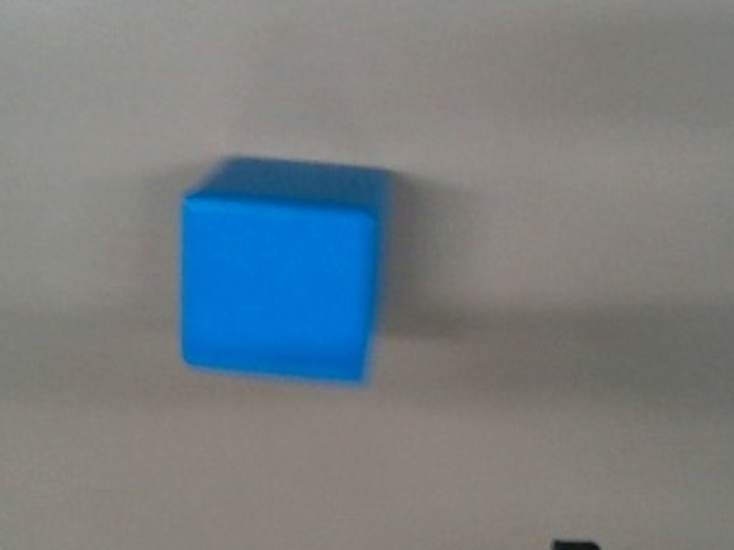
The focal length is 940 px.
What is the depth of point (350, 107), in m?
0.274
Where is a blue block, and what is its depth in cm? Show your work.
Location: (282, 236)
Opposite edges: (183, 260), (378, 276)
Span in the image = √((378 − 183)² + (276 − 260)²) = 196 px
Actual span ≈ 5.0 cm
Depth = focal length × actual span ÷ span in the image = 940 × 5.0 ÷ 196 = 24.0 cm
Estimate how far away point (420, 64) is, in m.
0.268
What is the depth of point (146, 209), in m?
0.290
